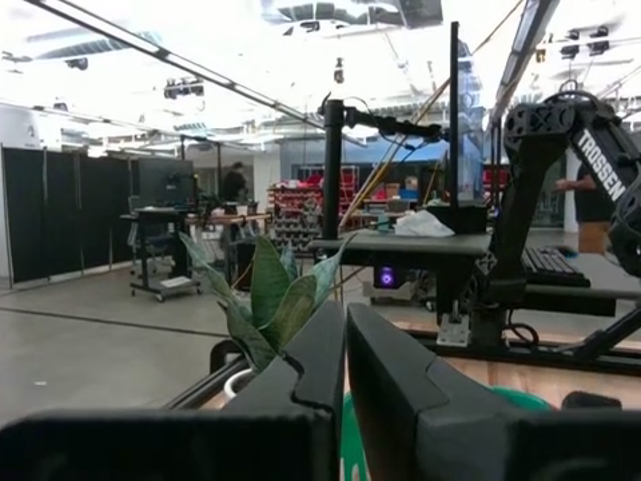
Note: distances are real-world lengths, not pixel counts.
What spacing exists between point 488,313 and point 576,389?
0.176 metres

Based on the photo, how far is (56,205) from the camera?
4273mm

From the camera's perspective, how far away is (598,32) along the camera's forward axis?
4200 mm

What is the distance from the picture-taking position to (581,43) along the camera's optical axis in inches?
167.67

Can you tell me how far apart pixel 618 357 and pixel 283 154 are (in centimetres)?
467.2

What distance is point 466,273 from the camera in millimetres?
854

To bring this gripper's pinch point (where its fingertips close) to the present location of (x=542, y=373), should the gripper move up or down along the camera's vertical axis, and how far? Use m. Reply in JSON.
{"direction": "down", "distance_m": 0.181}

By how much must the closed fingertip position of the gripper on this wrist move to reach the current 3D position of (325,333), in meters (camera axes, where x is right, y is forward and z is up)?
(-0.005, -0.025, 0.002)

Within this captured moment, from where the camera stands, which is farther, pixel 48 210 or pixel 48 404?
pixel 48 210

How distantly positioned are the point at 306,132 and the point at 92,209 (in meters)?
2.505

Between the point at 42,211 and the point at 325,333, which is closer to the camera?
the point at 325,333

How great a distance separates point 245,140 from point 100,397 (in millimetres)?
3579

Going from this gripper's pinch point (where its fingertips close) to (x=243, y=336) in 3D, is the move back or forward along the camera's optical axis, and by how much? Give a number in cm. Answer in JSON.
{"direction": "forward", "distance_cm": 34.3}

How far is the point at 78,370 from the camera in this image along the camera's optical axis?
2418 mm

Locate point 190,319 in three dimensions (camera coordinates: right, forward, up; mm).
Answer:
(-996, 3260, -607)

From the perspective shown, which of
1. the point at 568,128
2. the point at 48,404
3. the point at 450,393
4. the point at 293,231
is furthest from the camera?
the point at 293,231

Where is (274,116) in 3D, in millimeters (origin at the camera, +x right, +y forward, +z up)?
(-535, 4975, 1420)

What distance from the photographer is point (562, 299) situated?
2.980 ft

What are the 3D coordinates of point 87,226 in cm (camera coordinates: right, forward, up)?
(-250.5, 454.1, 15.0)

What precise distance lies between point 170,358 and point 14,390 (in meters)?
0.801

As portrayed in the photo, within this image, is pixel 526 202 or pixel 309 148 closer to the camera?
pixel 526 202

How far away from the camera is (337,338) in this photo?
0.083 m

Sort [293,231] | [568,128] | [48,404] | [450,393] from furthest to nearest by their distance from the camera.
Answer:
[293,231] > [48,404] > [568,128] > [450,393]

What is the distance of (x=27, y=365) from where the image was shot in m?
2.485

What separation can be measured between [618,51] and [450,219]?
15.249 ft

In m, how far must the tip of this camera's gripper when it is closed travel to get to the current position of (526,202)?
0.622

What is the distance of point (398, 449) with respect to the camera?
6.5 cm
